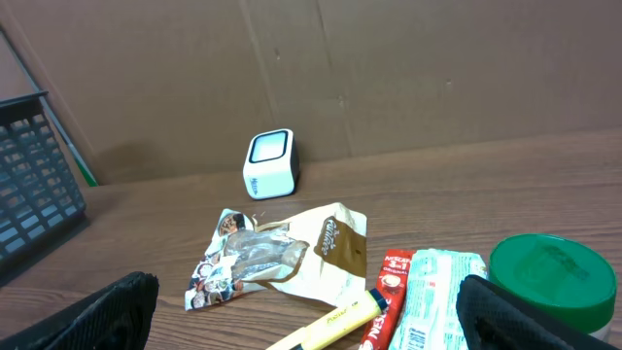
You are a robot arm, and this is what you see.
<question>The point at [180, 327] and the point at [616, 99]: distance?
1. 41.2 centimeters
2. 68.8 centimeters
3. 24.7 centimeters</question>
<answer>2. 68.8 centimeters</answer>
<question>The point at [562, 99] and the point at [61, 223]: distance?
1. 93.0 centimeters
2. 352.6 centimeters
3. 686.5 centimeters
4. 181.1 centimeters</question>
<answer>1. 93.0 centimeters</answer>
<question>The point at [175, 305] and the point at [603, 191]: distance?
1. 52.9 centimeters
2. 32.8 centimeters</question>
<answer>1. 52.9 centimeters</answer>
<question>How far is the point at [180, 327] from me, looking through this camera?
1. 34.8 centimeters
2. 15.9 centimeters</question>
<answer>1. 34.8 centimeters</answer>
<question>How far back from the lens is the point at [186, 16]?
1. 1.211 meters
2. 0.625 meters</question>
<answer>2. 0.625 meters</answer>
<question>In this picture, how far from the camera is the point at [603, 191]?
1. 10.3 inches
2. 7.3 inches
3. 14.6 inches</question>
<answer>3. 14.6 inches</answer>
